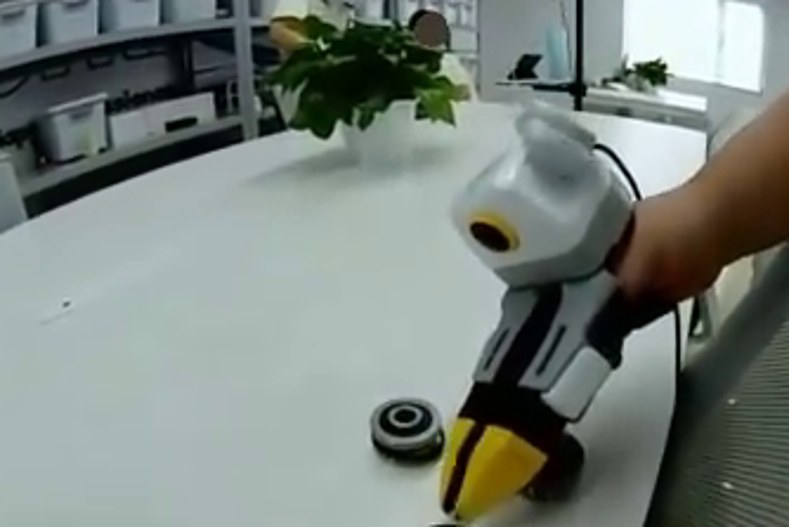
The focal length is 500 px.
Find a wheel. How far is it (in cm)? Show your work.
Location: (558, 478)
Edges: (540, 502), (580, 446)
Size in the image = sqrt((580 - 540)**2 + (502 - 446)**2) = 69 px
Actual size ~ 3.7 cm
Depth = focal length * actual size / size in the image = 500 * 3.7 / 69 = 26.8 cm
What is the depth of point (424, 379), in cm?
35.1
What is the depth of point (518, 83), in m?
1.968
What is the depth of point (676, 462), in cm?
31.3
